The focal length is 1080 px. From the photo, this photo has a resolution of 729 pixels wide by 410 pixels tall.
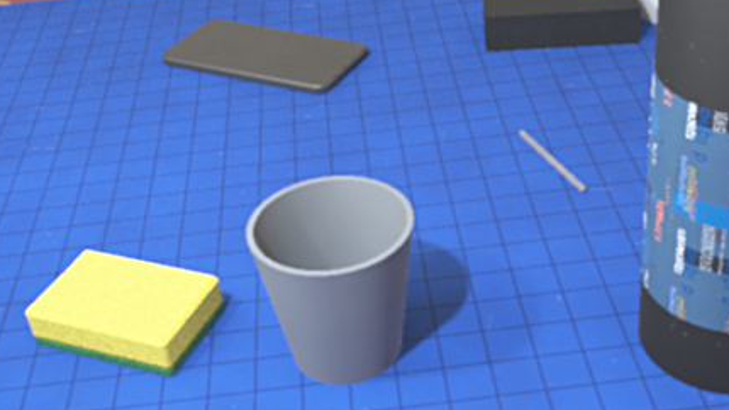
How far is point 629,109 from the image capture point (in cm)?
74.3

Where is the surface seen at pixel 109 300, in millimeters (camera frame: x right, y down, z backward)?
(-137, 52, -585)

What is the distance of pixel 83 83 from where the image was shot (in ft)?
2.80

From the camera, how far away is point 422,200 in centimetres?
67.7

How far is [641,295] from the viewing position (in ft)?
1.77

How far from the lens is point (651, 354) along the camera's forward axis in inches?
21.26

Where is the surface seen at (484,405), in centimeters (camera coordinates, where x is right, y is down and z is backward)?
(5.9, 9.8, -52.9)

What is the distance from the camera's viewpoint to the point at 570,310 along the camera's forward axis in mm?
579

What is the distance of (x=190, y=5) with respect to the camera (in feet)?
3.14

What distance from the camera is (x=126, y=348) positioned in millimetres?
567

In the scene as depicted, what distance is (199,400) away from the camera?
551mm
